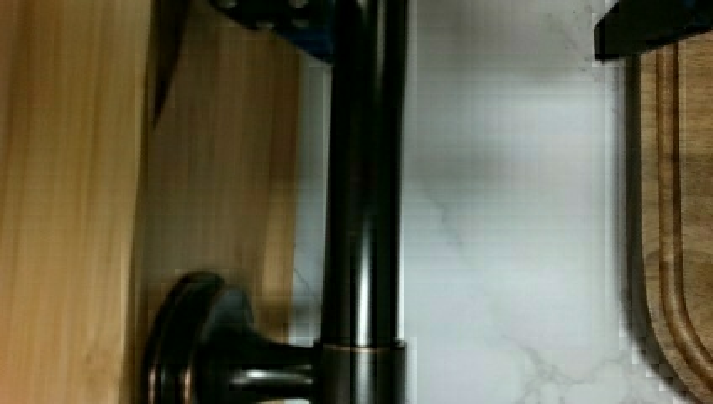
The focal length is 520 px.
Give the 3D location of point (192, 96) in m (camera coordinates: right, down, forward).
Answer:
(-0.046, -0.027, 0.140)

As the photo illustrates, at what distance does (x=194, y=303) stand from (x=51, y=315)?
0.116 ft

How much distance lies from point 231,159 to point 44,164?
6.7 cm

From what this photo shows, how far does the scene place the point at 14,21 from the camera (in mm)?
110

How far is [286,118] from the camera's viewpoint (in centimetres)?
21.8

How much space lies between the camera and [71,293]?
102 mm

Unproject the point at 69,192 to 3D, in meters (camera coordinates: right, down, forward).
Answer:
(-0.059, -0.001, 0.104)

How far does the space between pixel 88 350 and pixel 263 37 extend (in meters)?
0.127

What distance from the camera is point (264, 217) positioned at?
20.1cm

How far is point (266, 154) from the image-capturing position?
0.652 feet

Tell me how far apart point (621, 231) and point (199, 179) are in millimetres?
167

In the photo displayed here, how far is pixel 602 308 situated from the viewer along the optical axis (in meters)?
0.211

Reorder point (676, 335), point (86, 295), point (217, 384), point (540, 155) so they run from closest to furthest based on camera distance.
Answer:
point (86, 295), point (217, 384), point (676, 335), point (540, 155)

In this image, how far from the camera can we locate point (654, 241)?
196 mm

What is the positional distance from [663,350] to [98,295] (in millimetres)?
190

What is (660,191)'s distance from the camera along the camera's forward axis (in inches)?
7.85

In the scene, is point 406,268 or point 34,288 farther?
point 406,268

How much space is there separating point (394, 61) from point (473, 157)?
0.309 ft

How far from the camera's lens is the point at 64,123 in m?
0.106

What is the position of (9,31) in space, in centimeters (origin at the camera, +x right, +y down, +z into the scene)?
(-7.5, -3.5, 11.0)

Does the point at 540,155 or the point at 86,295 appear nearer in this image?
the point at 86,295

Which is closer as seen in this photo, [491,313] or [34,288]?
[34,288]

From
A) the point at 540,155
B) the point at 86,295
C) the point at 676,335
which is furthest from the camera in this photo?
the point at 540,155
